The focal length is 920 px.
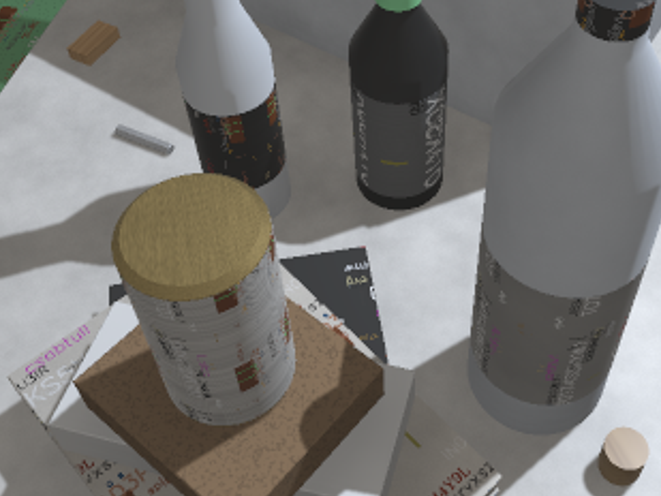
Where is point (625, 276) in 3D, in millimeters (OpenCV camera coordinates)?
(143, 14, 440)

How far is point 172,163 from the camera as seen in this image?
71.9 centimetres

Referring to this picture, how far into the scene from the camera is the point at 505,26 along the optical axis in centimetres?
63.6

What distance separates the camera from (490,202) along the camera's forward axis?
0.440 m

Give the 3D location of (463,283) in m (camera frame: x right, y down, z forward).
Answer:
(0.092, 0.024, 0.638)

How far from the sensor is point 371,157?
25.26 inches

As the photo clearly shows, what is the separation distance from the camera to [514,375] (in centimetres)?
52.3

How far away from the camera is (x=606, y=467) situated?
54.2 centimetres

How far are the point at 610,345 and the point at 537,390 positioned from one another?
0.166 feet

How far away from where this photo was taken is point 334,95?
75.2 centimetres

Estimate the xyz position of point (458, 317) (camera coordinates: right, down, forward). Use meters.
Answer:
(0.086, 0.047, 0.623)

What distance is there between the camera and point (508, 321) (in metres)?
0.487

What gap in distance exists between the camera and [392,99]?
58.5cm
